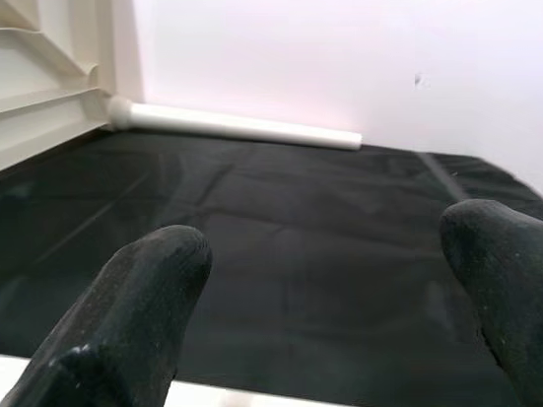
distance from camera to point 179,166:
0.479 m
point 86,217 distance to camera:
0.336 m
3D distance between point 86,217 and point 179,166:
0.160 m
lens-to-point 64,320 distance:
0.066 m
point 365,154 depth estimate:
0.613 m
less depth (point 513,181 vs point 34,257):
point 34,257
